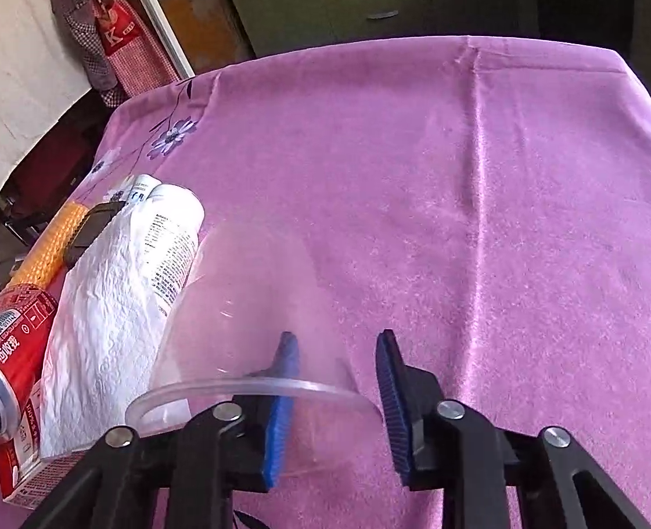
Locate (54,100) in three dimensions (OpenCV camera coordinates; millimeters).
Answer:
(-878, -521, 817)

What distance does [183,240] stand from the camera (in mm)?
184

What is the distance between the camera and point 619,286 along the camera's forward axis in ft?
0.396

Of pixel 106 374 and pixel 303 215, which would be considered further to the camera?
pixel 303 215

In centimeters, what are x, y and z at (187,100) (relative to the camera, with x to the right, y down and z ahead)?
(-15.8, -18.5, 35.5)

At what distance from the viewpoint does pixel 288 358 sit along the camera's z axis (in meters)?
0.091

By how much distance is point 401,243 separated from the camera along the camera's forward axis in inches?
6.71

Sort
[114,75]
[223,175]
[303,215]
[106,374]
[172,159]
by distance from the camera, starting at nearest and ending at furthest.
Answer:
1. [106,374]
2. [303,215]
3. [223,175]
4. [172,159]
5. [114,75]

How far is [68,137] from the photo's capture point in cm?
120.4

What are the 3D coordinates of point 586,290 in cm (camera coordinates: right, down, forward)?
(11.4, 1.2, 12.7)

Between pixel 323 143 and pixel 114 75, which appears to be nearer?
pixel 323 143

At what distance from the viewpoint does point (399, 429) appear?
0.257ft

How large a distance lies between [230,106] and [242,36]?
4.782 feet

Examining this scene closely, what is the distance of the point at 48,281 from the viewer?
0.763 feet

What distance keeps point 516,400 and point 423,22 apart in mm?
1632

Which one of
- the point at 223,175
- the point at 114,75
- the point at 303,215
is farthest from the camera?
the point at 114,75

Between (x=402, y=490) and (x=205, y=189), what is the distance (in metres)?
0.226

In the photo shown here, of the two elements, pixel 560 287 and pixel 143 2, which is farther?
pixel 143 2

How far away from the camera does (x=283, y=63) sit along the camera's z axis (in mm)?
307

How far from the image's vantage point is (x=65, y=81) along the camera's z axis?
0.849m

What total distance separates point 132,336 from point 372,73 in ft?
0.862

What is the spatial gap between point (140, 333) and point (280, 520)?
0.305 ft

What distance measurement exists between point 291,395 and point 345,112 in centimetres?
22.8
